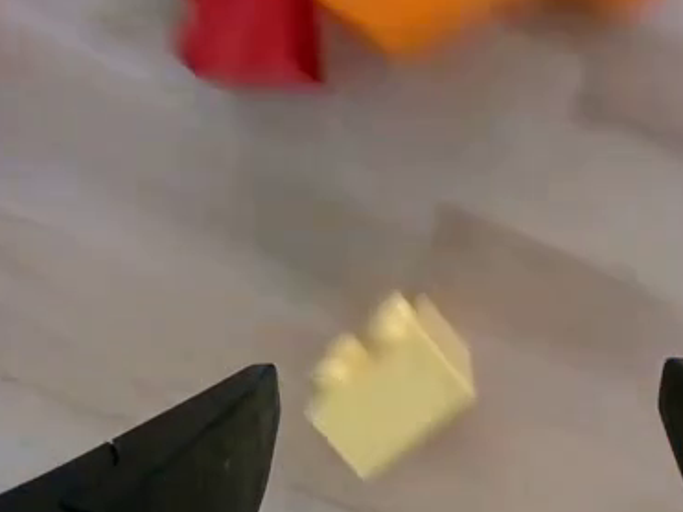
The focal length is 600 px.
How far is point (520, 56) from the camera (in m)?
0.140
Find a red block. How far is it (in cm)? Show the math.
Pixel: (249, 35)
Endpoints: (186, 25), (315, 25)
Apparent size = 315 − 186 = 129 px
Real size ≈ 2.4 cm
Depth = focal length × real size ÷ apparent size = 600 × 2.4 ÷ 129 = 11.2 cm
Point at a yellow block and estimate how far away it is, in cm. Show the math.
Pixel: (396, 387)
Endpoints: (350, 335), (429, 435)
Apparent size = √((429 − 350)² + (435 − 335)²) = 127 px
Real size ≈ 2.9 cm
Depth = focal length × real size ÷ apparent size = 600 × 2.9 ÷ 127 = 13.7 cm
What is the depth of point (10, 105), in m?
0.146
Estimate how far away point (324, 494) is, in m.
0.167
